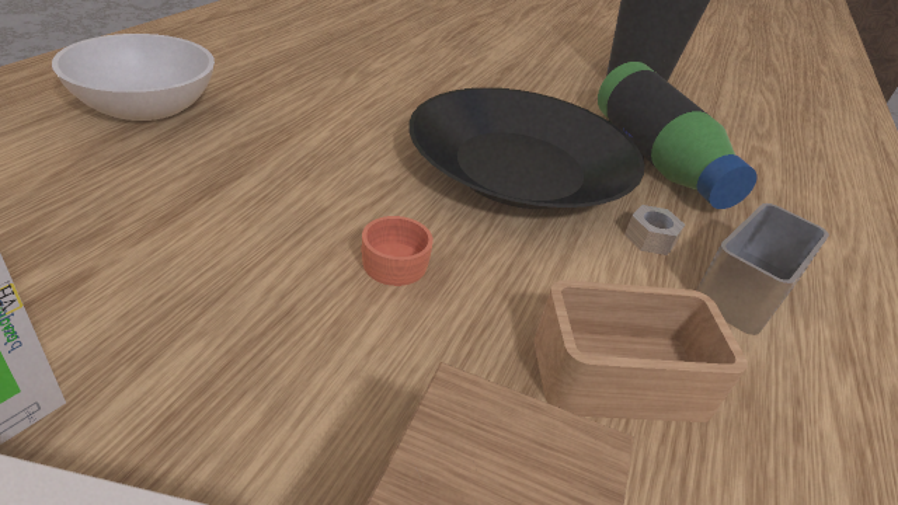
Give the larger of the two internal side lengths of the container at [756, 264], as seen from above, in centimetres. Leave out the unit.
6.2
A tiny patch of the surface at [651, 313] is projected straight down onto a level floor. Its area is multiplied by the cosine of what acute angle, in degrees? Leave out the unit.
90
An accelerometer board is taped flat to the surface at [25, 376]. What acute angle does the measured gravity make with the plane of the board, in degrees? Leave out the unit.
0
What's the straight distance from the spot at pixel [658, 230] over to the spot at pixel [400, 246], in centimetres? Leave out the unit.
13.8
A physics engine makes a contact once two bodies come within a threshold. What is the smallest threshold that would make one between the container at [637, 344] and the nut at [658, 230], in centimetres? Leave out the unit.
6.5
